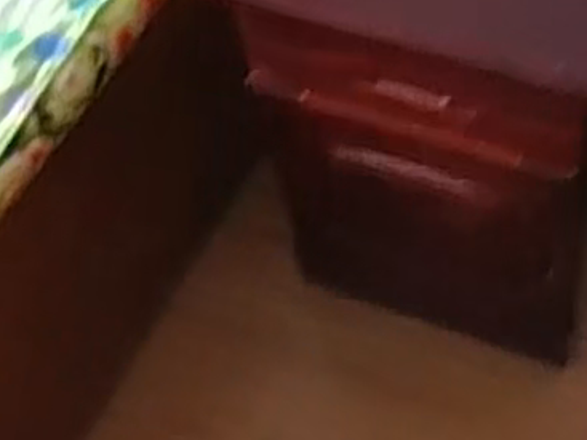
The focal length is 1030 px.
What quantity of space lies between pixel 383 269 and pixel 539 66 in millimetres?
329

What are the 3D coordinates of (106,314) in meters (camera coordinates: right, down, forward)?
(-0.229, 0.116, 1.355)

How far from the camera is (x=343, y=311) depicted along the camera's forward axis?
53.45 inches

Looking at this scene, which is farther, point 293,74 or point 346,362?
point 346,362

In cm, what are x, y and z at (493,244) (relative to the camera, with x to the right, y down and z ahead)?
(21.6, 2.7, 110.5)

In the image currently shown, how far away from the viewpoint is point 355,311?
4.441 ft

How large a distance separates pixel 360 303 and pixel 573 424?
31.1cm

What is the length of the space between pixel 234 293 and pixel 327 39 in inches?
20.45

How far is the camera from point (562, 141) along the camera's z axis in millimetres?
892

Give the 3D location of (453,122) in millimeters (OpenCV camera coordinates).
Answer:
(153, -93, 976)

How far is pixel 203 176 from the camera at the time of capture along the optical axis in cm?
141.2

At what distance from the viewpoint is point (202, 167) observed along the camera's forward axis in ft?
4.612

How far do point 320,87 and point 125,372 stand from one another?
53.8 centimetres

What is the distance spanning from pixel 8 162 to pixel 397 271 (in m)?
0.480

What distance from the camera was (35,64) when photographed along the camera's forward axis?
1053 millimetres

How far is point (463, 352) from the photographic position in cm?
130.2

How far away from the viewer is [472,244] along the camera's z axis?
112.8 centimetres

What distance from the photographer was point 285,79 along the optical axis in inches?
40.58

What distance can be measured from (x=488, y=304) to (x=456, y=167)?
0.201 metres
